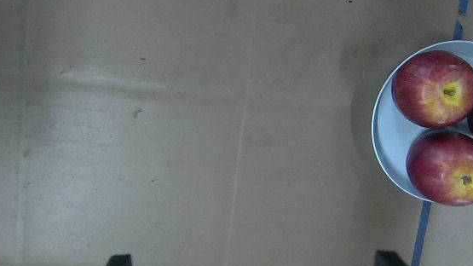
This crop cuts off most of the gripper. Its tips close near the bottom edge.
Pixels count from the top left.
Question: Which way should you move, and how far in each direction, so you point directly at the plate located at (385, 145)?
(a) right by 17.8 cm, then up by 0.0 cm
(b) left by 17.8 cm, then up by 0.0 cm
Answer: a

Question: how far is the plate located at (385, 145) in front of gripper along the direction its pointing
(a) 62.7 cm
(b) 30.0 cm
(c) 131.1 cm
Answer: b

